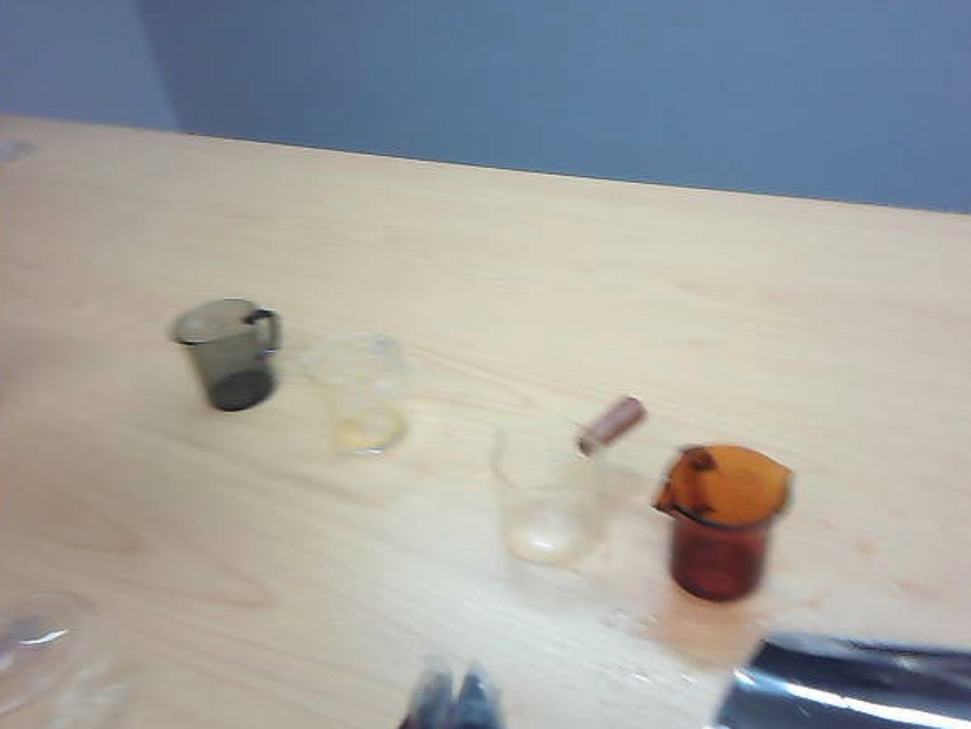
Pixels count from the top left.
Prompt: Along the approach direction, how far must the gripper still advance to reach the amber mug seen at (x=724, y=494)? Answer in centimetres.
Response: 23.8 cm

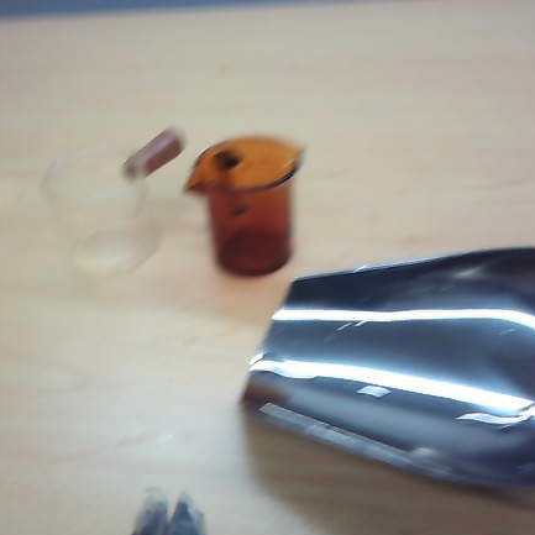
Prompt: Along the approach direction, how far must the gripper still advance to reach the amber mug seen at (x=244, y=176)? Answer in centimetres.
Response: 25.1 cm

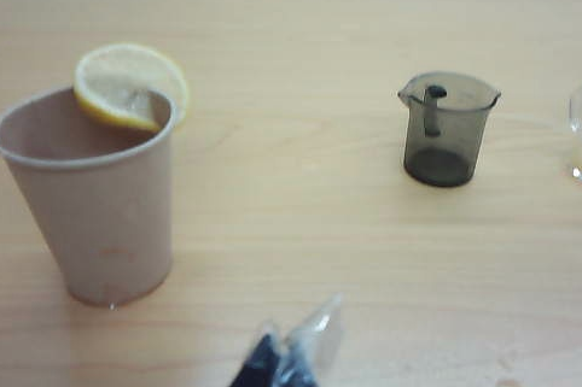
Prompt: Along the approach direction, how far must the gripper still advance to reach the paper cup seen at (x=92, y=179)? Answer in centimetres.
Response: 12.2 cm

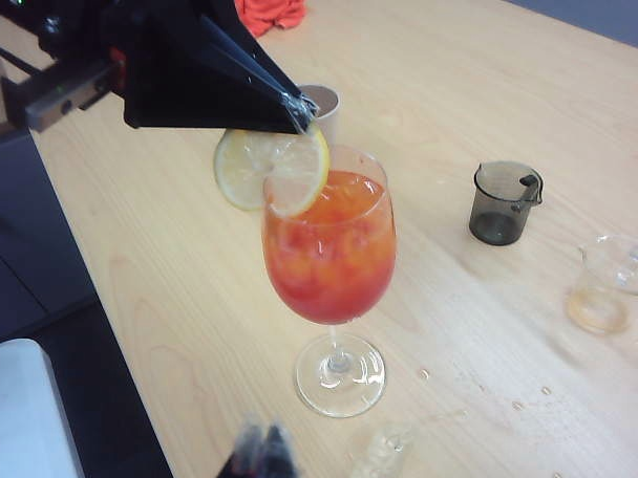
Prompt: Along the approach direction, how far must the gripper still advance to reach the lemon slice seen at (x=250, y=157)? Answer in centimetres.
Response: 17.0 cm

